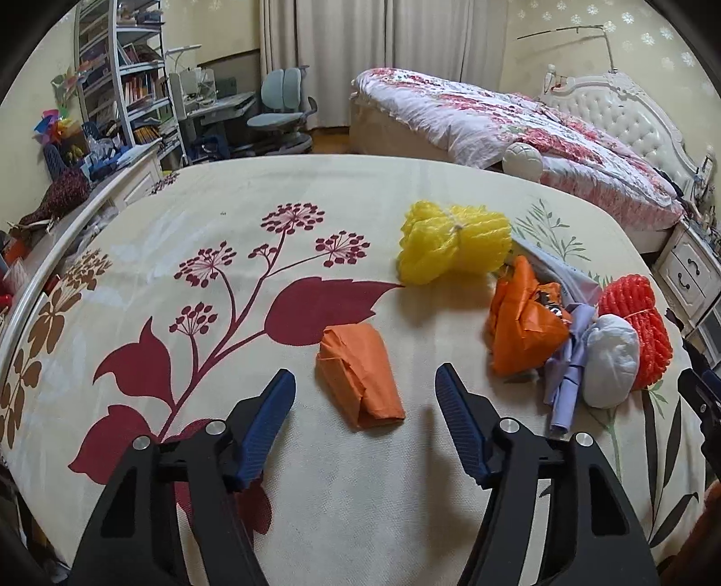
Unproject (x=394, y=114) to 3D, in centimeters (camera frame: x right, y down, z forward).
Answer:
(12.4, -73.0, 89.0)

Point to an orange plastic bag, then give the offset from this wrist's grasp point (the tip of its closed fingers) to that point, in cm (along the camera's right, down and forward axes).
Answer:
[522, 326], offset (7.6, -2.4, -1.6)

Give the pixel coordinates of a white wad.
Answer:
[610,358]

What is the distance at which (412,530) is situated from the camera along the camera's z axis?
0.279ft

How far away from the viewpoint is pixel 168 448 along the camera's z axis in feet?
0.206

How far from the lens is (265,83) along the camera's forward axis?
5.399 ft

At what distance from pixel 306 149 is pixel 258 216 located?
2130 millimetres

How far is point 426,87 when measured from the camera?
1085 mm

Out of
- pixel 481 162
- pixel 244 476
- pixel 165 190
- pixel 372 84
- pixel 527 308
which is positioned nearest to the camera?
pixel 244 476

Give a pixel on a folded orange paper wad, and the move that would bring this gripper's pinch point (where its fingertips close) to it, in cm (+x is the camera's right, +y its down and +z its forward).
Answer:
(360,374), offset (0.0, -0.4, -1.3)

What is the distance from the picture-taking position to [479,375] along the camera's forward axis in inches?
5.23

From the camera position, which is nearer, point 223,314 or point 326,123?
point 223,314

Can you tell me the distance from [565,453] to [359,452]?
0.084 m

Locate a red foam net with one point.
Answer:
[639,322]

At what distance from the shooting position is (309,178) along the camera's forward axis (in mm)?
285

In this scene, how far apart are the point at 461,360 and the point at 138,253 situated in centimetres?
29.5

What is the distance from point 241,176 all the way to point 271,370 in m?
0.278

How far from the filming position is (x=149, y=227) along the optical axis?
23.6cm

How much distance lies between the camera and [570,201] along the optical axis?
287 millimetres

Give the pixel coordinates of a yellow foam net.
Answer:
[455,240]

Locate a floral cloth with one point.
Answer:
(225,216)

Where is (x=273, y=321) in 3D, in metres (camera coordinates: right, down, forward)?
(-0.052, 0.011, 0.156)
